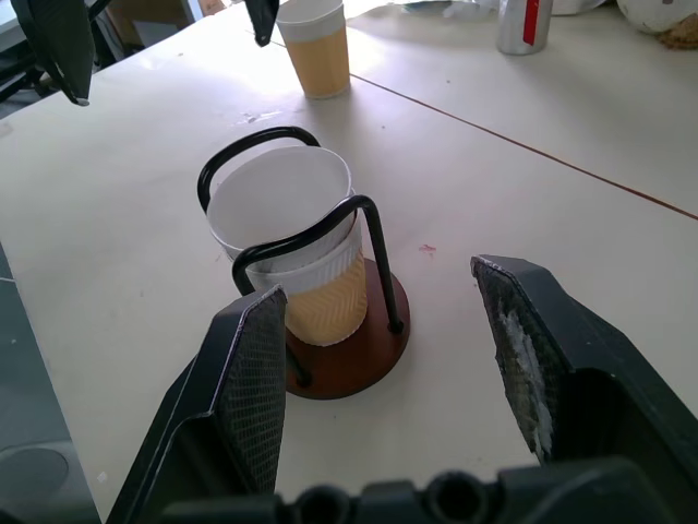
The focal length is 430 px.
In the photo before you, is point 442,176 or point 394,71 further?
point 394,71

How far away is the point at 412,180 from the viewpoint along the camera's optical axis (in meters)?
0.367

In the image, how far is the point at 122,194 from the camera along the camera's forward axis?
41.8cm

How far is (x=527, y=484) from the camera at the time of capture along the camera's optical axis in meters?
0.053

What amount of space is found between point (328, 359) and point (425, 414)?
0.064 metres

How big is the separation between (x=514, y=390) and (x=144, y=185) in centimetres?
42.6

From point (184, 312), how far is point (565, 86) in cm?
41.1

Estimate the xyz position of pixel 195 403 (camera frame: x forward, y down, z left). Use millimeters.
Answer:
(63, 21, 22)

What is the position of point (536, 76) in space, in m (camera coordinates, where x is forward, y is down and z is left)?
(0.441, -0.192, -0.197)

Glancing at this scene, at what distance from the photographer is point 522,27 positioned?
0.430 m

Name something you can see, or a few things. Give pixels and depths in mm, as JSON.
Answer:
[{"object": "holder", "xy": [349, 354], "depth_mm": 260}]

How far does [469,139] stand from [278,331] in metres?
0.346

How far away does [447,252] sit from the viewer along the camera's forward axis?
1.013 ft

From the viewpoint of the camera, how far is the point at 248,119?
0.473 metres

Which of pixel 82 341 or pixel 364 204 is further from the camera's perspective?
pixel 82 341

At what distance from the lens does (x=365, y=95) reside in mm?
469

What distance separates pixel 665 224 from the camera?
29.6cm

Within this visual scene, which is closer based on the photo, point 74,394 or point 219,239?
point 219,239
